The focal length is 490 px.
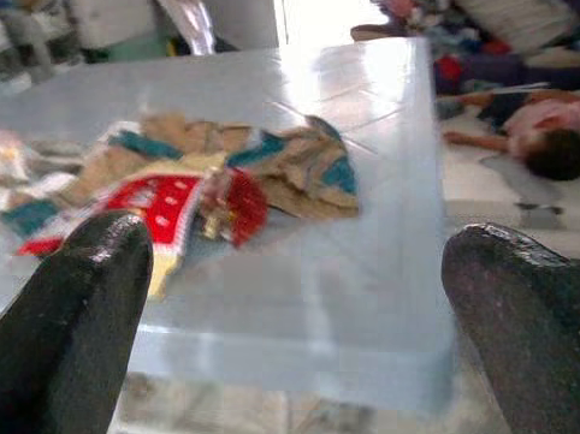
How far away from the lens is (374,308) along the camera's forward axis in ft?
0.92

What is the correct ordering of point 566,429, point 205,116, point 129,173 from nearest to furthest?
point 566,429 < point 129,173 < point 205,116

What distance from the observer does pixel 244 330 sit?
0.28 metres

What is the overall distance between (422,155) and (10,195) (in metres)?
0.37

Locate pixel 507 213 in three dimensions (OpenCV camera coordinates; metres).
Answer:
(0.565, -0.011, 1.309)

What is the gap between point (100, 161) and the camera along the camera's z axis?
43.2 centimetres

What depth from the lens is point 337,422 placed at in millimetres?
1066

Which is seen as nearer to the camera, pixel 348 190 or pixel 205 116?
pixel 348 190

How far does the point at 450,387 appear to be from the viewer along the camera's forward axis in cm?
24.2

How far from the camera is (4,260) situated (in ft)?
1.25

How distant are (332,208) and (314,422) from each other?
32.50 inches

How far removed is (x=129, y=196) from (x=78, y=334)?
0.31 meters

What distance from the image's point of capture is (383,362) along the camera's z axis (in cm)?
24.3

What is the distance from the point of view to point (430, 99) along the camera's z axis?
1.926 ft

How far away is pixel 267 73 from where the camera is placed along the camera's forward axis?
2.638 ft

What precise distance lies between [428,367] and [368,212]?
153 millimetres

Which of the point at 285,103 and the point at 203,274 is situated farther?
the point at 285,103

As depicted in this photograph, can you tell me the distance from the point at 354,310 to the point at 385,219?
9.9cm

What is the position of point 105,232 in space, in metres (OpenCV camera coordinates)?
(-0.034, 0.003, 0.088)

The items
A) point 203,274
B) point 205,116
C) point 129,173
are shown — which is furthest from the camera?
point 205,116

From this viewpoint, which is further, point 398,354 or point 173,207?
point 173,207

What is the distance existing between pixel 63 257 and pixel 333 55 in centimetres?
84.7

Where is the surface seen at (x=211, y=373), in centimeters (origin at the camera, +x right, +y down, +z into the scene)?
(-4.4, 8.7, 27.4)
